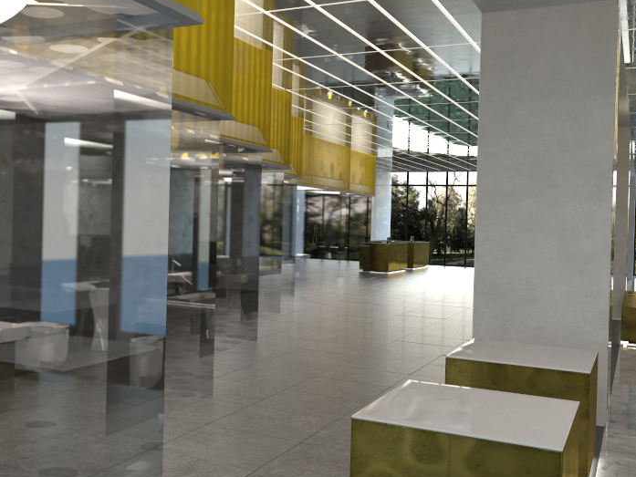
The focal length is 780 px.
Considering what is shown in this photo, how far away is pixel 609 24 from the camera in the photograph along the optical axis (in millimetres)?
10621

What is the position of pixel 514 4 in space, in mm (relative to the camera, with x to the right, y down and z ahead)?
(2486, -3042, 10700)

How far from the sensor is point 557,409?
6.07 metres

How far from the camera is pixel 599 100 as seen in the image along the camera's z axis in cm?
1067

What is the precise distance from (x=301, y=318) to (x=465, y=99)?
7.55m

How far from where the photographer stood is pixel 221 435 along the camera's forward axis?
8848mm

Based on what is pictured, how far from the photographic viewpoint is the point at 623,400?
1239cm

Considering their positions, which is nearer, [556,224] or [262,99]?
[556,224]

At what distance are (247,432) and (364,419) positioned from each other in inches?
156

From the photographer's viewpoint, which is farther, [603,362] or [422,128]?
[422,128]

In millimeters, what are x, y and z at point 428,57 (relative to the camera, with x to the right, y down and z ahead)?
(2201, -3705, 16606)

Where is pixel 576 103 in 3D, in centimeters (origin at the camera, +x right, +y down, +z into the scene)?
(323, -174, 1076)

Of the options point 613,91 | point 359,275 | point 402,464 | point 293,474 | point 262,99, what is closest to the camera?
point 402,464

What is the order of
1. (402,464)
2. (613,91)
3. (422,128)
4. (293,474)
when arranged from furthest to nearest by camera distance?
(422,128) → (613,91) → (293,474) → (402,464)

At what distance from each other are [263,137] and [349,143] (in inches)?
748

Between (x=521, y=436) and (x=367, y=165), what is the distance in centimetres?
3434

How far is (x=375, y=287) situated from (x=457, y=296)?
3597mm

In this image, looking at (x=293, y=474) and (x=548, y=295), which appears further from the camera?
(x=548, y=295)

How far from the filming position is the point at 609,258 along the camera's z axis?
10649 mm

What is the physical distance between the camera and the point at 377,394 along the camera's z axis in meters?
11.6

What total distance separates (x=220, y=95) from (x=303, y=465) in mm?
5029

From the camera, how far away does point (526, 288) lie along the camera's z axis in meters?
11.0

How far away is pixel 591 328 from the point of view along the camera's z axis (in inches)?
422
